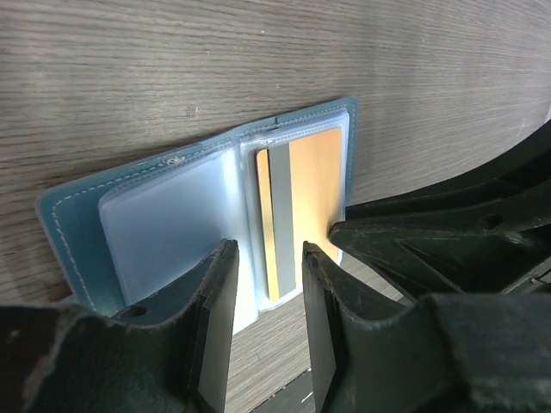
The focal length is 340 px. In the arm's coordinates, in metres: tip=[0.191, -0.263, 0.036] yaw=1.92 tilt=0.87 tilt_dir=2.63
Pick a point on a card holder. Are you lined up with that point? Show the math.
Card holder: pixel (129, 227)
Spot straight below the gripper: (247, 238)
Gap right in the picture ≈ -0.053 m
Gap up in the picture ≈ 0.021 m
Picture right, in the arm's axes = (cos(yaw), sin(yaw)) = (cos(1.92), sin(1.92)) = (-0.342, 0.940)
Picture up, in the arm's axes = (-sin(yaw), cos(yaw)) = (-0.940, -0.342)
Move = gap right × picture right + gap up × picture up = -0.053 × (-0.342, 0.940) + 0.021 × (-0.940, -0.342) = (-0.002, -0.057) m
New position = tip + move = (0.191, -0.263) + (-0.002, -0.057) = (0.189, -0.320) m
Distance to move = √((-0.002)² + (-0.057)²) = 0.057 m
Lined up (within 0.02 m)? 0.057 ≥ 0.02, so no
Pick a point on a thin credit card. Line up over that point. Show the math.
Thin credit card: pixel (299, 171)
Spot straight below the gripper: (247, 238)
Gap right in the picture ≈ 0.029 m
Gap up in the picture ≈ 0.029 m
Picture right, in the arm's axes = (cos(yaw), sin(yaw)) = (cos(1.92), sin(1.92)) = (-0.342, 0.940)
Picture up, in the arm's axes = (-sin(yaw), cos(yaw)) = (-0.940, -0.342)
Move = gap right × picture right + gap up × picture up = 0.029 × (-0.342, 0.940) + 0.029 × (-0.940, -0.342) = (-0.037, 0.017) m
New position = tip + move = (0.191, -0.263) + (-0.037, 0.017) = (0.154, -0.246) m
Distance to move = √((-0.037)² + 0.017²) = 0.041 m
Lined up already (within 0.02 m)? 0.041 ≥ 0.02, so no
